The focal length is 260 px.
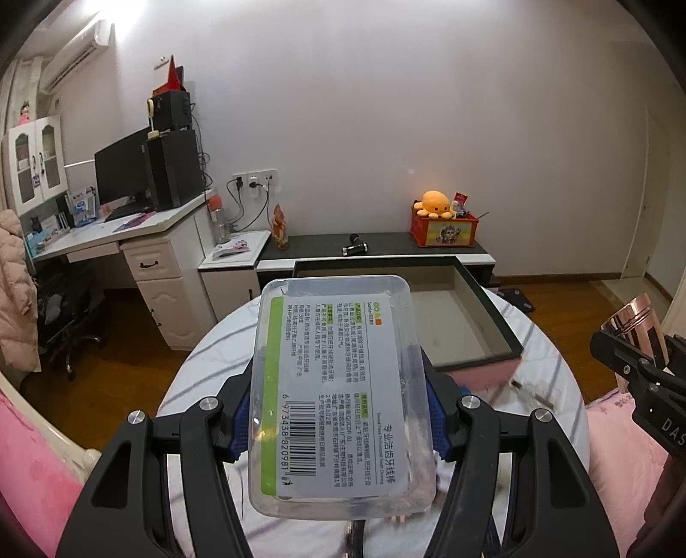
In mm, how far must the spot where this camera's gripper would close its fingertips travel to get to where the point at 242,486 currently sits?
189

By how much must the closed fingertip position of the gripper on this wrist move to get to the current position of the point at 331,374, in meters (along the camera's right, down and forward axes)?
(-0.001, -0.006, -0.051)

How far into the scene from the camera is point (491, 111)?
1065mm

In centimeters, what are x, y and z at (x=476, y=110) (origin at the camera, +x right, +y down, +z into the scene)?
(77.3, -94.1, 107.3)

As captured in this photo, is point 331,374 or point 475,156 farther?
point 475,156

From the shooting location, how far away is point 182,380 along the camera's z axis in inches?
11.47

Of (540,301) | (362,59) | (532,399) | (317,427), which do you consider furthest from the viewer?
(540,301)

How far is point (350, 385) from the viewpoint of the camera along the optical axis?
0.255ft

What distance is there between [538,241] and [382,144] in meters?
1.318

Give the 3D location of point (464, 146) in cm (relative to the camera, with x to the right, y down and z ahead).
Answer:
(70.7, -74.6, 119.6)

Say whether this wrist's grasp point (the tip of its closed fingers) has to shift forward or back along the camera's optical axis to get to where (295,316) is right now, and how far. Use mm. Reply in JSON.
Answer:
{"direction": "back", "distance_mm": 38}

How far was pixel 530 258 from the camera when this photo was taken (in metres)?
1.553

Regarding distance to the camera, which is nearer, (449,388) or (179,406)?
(449,388)

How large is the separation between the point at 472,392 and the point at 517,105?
1.662 m

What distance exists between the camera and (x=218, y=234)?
1.317 meters

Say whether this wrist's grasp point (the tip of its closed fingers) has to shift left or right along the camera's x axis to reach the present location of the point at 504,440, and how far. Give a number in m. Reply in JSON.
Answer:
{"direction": "right", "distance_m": 0.051}

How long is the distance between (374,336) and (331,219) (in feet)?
4.556

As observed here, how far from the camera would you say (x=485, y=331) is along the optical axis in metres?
0.319

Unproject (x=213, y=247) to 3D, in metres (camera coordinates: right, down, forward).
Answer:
(-0.658, -0.184, 1.305)

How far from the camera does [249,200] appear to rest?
4.426 ft

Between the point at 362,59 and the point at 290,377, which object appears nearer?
the point at 290,377

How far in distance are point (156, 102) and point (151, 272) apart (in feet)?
2.627

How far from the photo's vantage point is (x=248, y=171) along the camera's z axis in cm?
127.3

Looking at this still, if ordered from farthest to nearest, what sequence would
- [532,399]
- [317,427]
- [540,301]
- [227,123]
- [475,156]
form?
1. [540,301]
2. [475,156]
3. [227,123]
4. [532,399]
5. [317,427]

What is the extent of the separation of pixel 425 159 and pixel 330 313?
1417mm

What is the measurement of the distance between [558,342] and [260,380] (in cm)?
173.3

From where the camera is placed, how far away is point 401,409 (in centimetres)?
7.3
